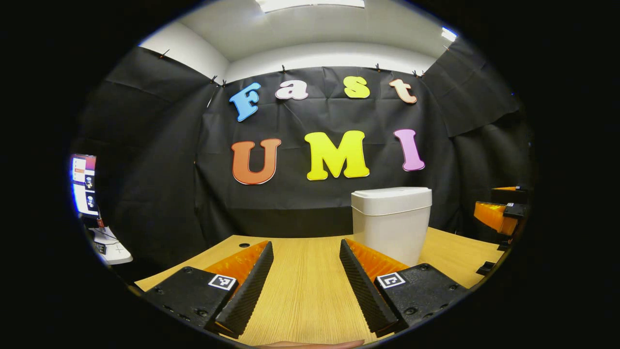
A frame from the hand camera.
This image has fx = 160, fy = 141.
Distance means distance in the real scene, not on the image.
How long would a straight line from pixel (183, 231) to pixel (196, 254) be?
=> 17.9 centimeters
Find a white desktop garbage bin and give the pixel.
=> (391, 224)
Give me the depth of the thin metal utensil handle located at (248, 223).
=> I'd need a view that shows the thin metal utensil handle, and this one doesn't.
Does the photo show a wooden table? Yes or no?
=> yes
